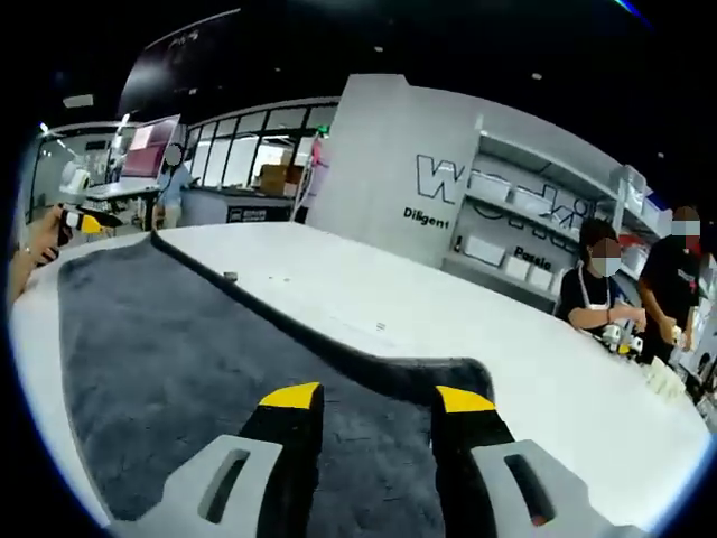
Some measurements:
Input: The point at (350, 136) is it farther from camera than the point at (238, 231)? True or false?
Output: True
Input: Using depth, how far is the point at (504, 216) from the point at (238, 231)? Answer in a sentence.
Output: Going straight from the point at (504, 216) to the point at (238, 231) covers 2.41 metres.
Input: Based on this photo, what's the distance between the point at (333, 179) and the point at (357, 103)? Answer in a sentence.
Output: In the real scene, the point at (333, 179) and the point at (357, 103) are separated by 1.04 metres, point to point.
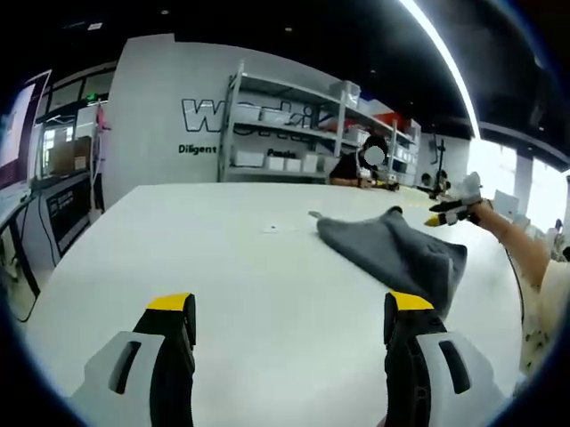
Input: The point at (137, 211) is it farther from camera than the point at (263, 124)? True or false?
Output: False
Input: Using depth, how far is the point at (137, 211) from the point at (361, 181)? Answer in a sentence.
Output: Going straight from the point at (137, 211) to the point at (361, 181) covers 1.41 metres.
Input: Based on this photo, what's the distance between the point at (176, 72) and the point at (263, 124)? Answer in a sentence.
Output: In the real scene, the point at (176, 72) and the point at (263, 124) are separated by 1.50 metres, point to point.
